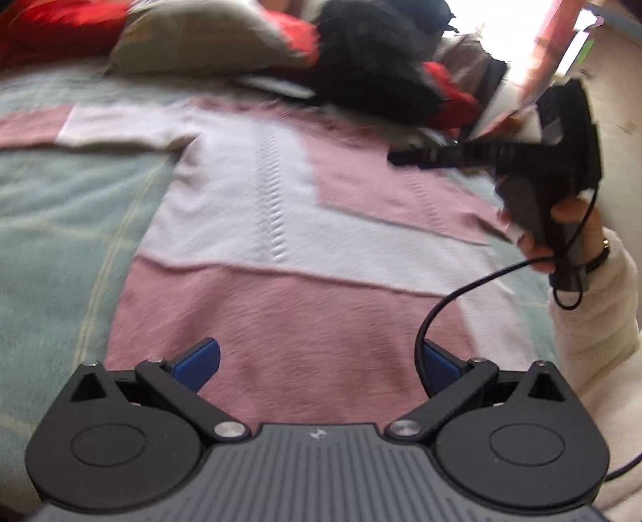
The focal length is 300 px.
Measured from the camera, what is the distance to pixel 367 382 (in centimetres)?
19.1

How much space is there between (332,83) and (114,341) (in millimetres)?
661

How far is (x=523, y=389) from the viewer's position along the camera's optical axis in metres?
0.068

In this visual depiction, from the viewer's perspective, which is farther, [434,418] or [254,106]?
[254,106]

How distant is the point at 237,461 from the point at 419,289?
254mm

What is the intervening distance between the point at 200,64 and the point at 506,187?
1.953 feet

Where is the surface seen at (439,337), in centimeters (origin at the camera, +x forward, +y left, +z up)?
(24.4, -10.7, -5.9)

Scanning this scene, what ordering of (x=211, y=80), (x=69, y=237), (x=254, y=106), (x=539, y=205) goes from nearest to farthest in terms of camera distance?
1. (x=69, y=237)
2. (x=539, y=205)
3. (x=254, y=106)
4. (x=211, y=80)

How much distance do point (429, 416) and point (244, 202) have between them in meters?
0.237

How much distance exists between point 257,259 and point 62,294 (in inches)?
5.74

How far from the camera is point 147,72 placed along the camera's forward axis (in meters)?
0.431

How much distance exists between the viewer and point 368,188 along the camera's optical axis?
36.8 centimetres

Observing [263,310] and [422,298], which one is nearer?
[263,310]

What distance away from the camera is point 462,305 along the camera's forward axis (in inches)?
11.30

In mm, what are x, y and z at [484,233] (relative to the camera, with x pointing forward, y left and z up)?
(456, -287, 63)

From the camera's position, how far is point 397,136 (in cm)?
63.8

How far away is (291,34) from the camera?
0.713 metres

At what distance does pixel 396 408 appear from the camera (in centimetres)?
18.7

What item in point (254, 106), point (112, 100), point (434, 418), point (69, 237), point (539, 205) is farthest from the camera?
point (254, 106)

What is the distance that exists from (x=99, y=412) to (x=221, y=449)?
36mm

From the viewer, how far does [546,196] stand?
18.5cm

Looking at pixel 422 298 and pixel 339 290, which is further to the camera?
pixel 422 298

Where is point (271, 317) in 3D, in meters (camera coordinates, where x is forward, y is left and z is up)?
(0.193, 0.030, -0.030)
